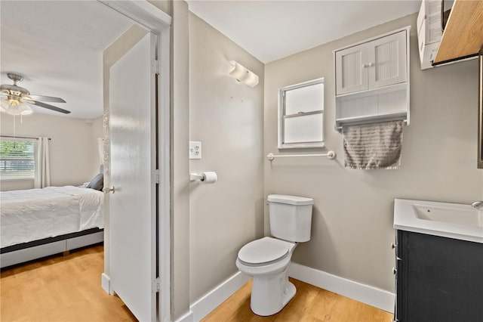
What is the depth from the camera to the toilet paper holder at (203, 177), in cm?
154.2
